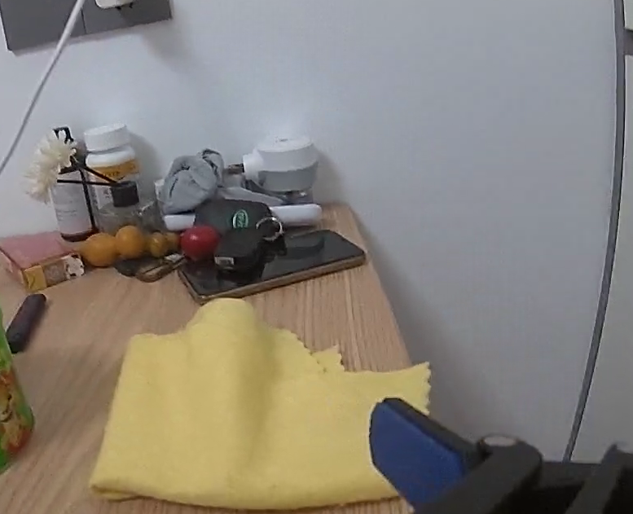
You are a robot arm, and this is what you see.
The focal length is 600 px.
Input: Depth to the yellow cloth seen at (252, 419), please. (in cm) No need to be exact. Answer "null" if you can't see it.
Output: 27 cm
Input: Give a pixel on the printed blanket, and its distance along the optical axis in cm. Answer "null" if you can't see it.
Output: null
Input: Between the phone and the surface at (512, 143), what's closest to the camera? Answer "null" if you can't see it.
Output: the phone
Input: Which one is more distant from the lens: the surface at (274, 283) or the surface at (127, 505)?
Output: the surface at (274, 283)
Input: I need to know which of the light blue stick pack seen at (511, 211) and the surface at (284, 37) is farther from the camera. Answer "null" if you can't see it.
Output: null
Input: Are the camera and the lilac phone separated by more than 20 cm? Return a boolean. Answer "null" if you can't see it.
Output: null
